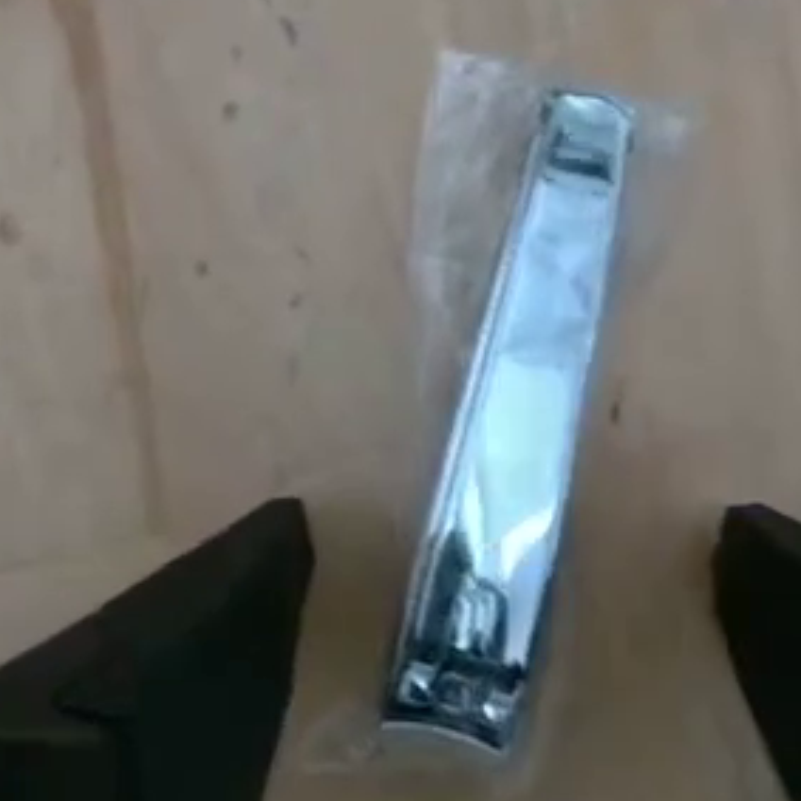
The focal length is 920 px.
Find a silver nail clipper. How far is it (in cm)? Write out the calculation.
Position in the image: (476, 601)
Edges: (449, 737), (578, 94)
Size in pixels = √((578 − 449)² + (737 − 94)²) = 656 px
Physical size ≈ 6.2 cm
Distance = focal length × physical size ÷ size in pixels = 920 × 6.2 ÷ 656 = 8.7 cm
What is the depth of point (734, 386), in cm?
8.7
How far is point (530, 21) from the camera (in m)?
0.091
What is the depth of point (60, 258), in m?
0.088
